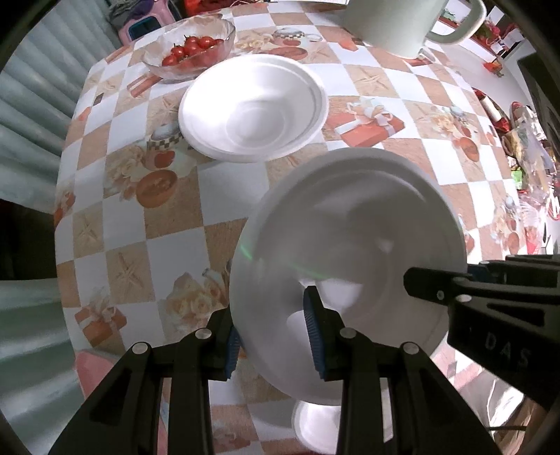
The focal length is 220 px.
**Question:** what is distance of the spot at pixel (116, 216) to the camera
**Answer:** 19.4 cm from the camera.

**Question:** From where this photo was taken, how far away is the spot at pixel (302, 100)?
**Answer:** Close to 18.2 cm.

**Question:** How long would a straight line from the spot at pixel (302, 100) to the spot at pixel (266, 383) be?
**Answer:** approx 28.1 cm

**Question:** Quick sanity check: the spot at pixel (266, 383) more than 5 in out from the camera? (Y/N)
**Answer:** Y.

